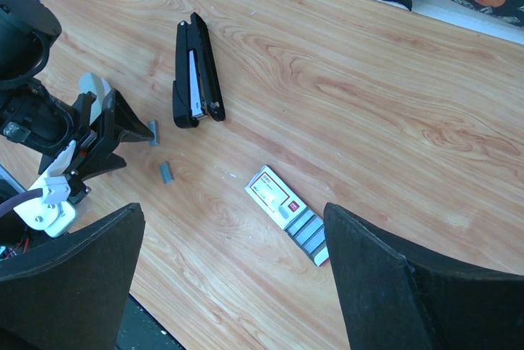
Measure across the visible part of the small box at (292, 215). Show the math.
Actual size ≈ 3.9 cm
Opposite edges: (280, 227), (305, 203)
Apparent size = sqrt((305 - 280)^2 + (227 - 203)^2) = 35 px
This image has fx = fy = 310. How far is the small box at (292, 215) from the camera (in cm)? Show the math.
Distance = focal length * actual size / apparent size = 310 * 3.9 / 35 = 34.5 cm
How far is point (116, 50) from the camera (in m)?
0.495
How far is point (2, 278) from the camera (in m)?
0.062
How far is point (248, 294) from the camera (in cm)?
36.5
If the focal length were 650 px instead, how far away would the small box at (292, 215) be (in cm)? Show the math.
Distance = focal length * actual size / apparent size = 650 * 3.9 / 35 = 72.4 cm
